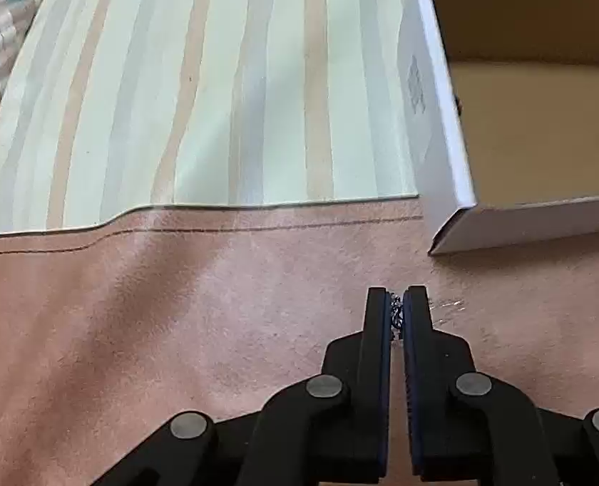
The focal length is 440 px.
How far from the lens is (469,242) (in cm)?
18.5

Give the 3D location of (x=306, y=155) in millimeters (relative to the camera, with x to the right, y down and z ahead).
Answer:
(3, -45, 225)

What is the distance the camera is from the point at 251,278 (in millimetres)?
211

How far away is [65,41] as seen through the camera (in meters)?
0.267

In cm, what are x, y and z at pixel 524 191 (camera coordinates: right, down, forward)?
(11.8, -2.6, 20.9)

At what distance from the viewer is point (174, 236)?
21.2 centimetres

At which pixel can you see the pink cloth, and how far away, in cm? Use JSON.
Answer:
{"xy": [176, 343], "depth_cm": 20.6}

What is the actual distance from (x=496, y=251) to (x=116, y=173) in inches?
8.28

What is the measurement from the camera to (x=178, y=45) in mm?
254

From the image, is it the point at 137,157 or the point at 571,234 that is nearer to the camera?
the point at 571,234

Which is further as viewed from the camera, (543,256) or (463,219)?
(543,256)

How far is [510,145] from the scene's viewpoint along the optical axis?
21.6cm

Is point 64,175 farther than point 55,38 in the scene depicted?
No

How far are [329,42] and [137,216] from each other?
0.486 feet

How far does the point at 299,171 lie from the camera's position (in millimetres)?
223

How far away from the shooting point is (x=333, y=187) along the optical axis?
220mm

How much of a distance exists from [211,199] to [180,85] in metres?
0.081

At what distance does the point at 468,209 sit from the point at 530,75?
0.487ft
